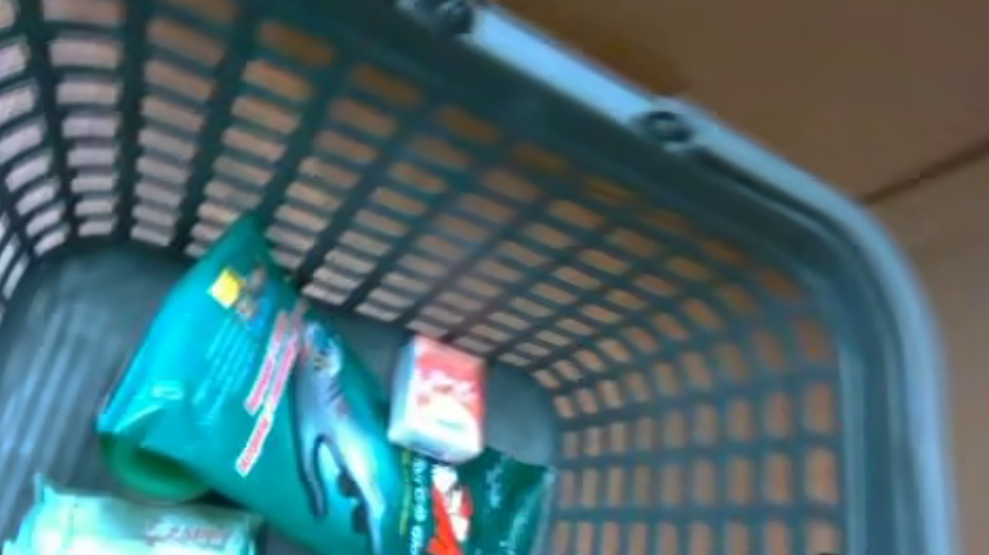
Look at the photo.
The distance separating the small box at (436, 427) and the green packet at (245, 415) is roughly 12.9 cm.
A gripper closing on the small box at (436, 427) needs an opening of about 5.8 cm.
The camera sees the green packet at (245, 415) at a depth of 31.2 cm.
